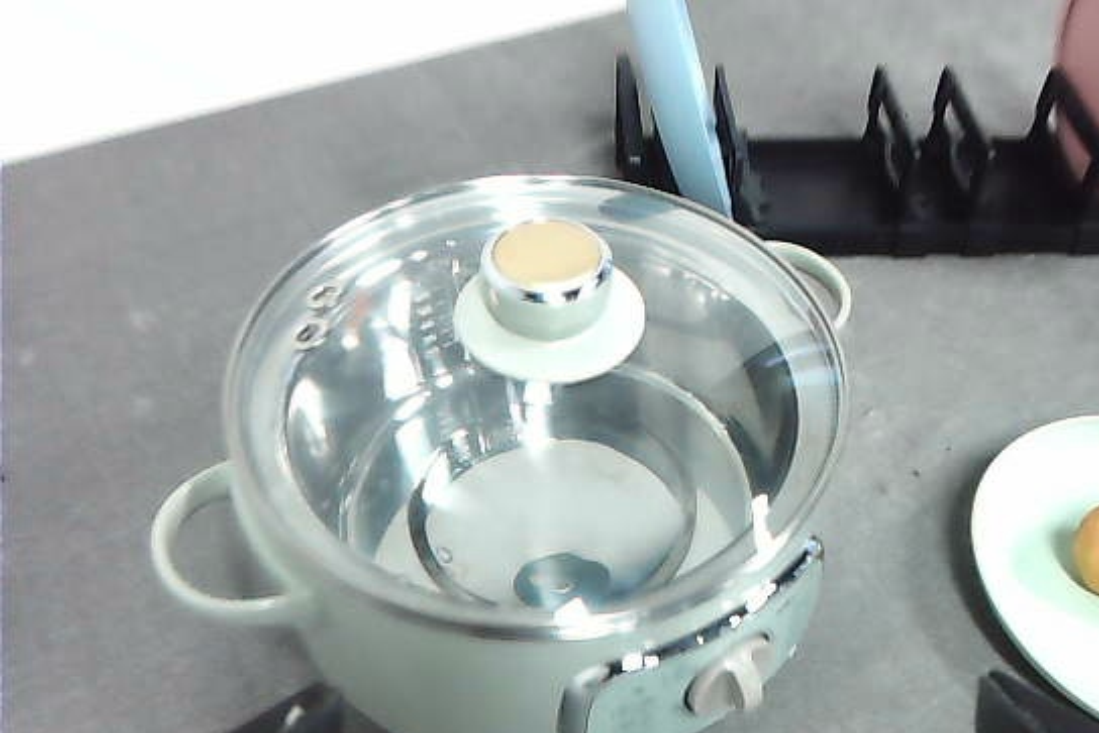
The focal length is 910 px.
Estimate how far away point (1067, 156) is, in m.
0.670
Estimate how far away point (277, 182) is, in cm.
65.4
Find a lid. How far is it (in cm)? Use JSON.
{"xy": [554, 461], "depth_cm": 47.2}
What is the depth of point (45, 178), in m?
0.642
